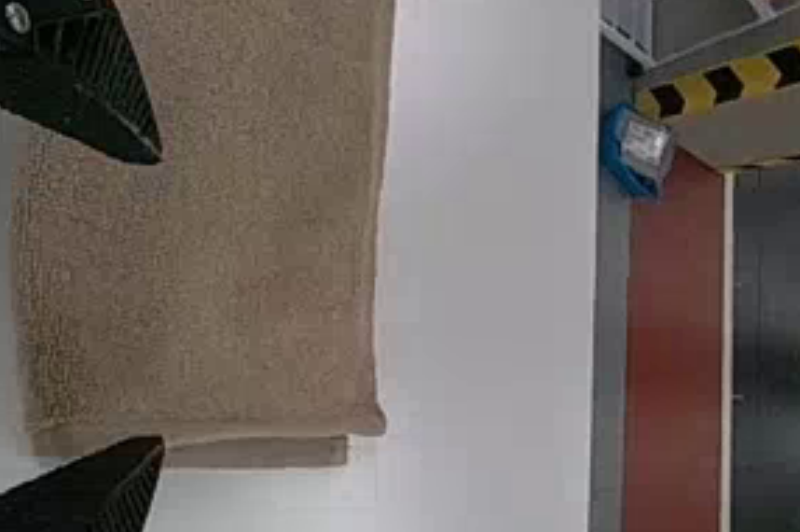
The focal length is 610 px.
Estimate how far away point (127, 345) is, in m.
0.242
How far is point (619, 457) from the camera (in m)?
2.084
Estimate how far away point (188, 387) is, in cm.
25.5
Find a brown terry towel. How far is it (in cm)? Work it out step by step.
Pixel: (194, 261)
Edges: (15, 209), (375, 217)
Size in pixels = sqrt((375 - 15)^2 + (217 - 209)^2) = 360 px
Actual size: about 16.5 cm
Depth = focal length * actual size / size in pixels = 610 * 16.5 / 360 = 28.0 cm
